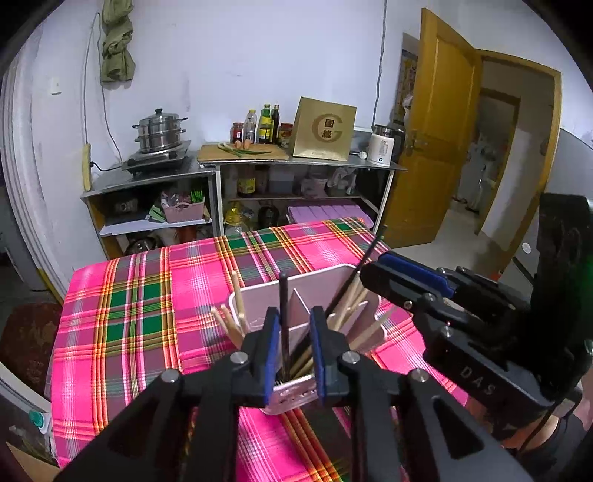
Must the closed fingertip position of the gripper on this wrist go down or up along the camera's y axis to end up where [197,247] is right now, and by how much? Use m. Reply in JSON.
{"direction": "up", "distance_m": 0.052}

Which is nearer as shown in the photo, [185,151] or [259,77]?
[185,151]

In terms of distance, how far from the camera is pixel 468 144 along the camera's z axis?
4.477 feet

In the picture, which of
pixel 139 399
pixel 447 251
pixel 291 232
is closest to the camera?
pixel 139 399

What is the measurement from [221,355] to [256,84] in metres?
1.44

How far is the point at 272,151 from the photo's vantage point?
3.653 ft

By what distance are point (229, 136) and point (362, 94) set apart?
0.98 m

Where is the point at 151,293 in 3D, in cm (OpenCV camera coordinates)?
(-26.2, 7.2, 35.7)

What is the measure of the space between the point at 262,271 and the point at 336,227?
0.852 ft

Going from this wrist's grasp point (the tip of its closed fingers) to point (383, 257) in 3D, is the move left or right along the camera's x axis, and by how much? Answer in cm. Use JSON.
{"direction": "right", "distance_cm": 6.2}

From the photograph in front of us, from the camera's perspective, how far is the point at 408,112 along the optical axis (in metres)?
1.17

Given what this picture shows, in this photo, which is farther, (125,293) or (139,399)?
(125,293)

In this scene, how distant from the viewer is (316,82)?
1174 millimetres

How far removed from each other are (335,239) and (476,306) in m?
0.44

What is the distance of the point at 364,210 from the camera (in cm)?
157.9

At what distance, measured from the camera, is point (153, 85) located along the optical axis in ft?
2.91

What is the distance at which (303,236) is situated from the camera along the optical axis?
550 millimetres

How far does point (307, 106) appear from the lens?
0.91 metres

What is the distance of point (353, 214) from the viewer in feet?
4.96

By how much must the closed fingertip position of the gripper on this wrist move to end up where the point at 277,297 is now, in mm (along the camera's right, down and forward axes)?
(-16, 11, 107)

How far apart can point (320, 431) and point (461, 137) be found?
2.09m

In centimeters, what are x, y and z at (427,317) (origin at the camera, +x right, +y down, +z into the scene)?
(6.6, 3.1, 9.5)

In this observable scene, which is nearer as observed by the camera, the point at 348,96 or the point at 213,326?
the point at 213,326

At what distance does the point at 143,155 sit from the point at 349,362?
1182mm

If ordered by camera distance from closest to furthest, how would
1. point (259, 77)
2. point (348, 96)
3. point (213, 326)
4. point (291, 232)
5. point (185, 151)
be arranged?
point (213, 326), point (291, 232), point (185, 151), point (259, 77), point (348, 96)

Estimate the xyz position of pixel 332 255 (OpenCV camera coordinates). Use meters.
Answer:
(0.087, 0.002, 0.503)

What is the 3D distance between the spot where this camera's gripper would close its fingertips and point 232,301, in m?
0.09
